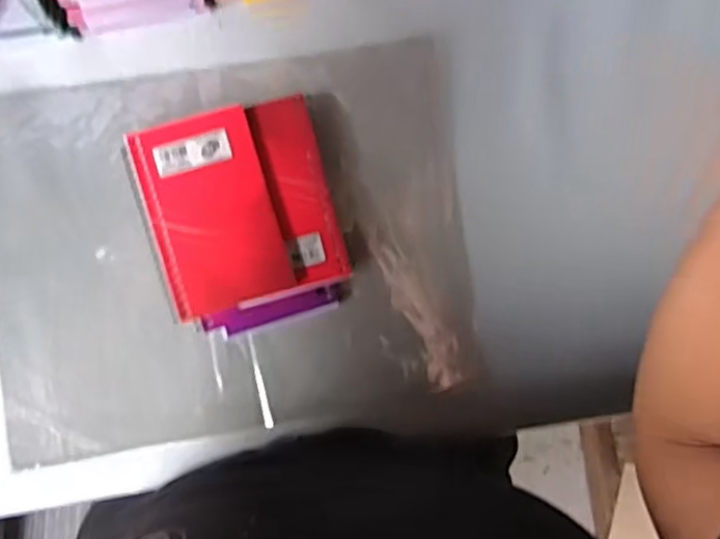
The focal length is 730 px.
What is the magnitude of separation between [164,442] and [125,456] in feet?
0.091

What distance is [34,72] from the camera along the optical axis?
50.1 cm

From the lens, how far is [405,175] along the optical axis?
53.3 cm

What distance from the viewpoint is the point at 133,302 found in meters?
0.502

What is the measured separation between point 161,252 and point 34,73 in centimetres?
15.5

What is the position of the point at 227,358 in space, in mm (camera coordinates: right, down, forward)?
(-91, 61, 501)

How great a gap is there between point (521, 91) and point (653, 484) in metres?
0.324

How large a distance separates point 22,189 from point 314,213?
7.87 inches

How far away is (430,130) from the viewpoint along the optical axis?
538 mm

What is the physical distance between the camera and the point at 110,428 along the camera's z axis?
0.492 meters

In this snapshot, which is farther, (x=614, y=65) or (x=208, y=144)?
(x=614, y=65)

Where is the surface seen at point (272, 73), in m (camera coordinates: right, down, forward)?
(-0.063, -0.141, 0.521)

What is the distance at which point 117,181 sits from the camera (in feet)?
1.645

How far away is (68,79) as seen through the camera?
20.04 inches

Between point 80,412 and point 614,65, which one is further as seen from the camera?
point 614,65

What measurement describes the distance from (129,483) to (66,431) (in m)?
0.055

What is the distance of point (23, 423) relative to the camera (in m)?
0.485

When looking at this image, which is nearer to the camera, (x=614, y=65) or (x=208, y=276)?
(x=208, y=276)

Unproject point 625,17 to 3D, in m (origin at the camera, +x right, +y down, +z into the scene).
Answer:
(0.202, -0.193, 0.555)

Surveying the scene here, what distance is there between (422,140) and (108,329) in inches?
10.28

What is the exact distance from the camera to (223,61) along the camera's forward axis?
1.730 feet
